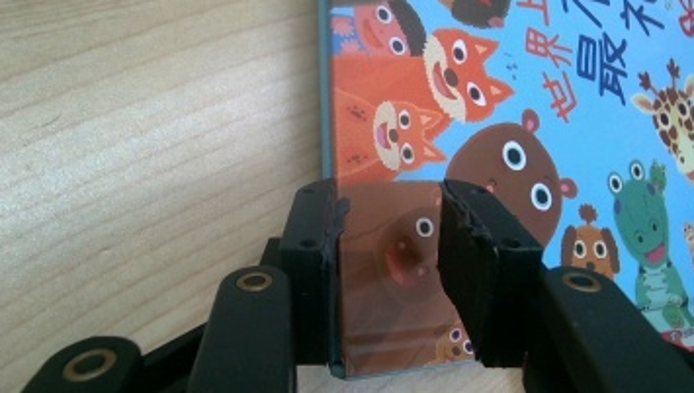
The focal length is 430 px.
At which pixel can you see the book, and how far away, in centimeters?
(597, 122), 14.8 centimeters

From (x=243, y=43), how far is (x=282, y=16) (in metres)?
0.02

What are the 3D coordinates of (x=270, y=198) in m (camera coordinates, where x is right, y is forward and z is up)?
(-0.021, 0.119, -0.001)

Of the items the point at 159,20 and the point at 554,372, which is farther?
the point at 159,20

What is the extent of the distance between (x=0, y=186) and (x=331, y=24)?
8.5 centimetres

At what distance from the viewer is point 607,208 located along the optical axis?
0.14 metres

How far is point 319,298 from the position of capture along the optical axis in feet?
0.25

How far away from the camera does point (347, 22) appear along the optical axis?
0.11 m

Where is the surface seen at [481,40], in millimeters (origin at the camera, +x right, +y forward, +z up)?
(41, 129, 47)

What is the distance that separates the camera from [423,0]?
0.401ft

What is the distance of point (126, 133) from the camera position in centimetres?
10.8

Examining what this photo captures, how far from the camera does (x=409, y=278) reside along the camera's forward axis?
0.10m

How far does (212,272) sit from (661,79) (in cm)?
18.7

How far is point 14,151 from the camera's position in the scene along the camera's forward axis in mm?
97

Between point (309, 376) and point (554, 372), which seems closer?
point (554, 372)

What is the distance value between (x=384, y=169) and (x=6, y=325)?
0.09m

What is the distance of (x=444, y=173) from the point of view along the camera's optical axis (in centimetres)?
11.3

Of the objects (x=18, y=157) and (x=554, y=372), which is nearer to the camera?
(x=554, y=372)
